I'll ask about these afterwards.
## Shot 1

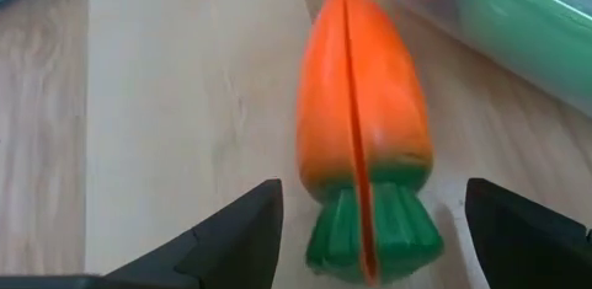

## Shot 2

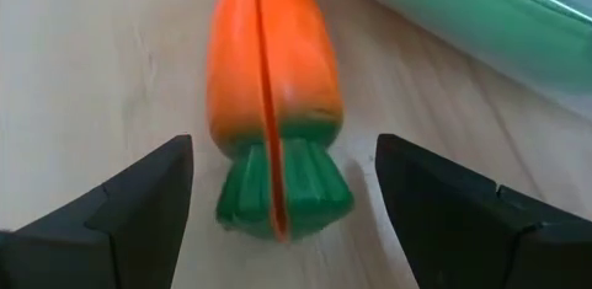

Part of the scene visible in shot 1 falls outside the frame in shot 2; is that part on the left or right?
left
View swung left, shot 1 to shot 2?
no
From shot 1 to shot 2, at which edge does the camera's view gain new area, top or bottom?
bottom
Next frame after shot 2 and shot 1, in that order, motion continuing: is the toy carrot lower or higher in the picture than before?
lower
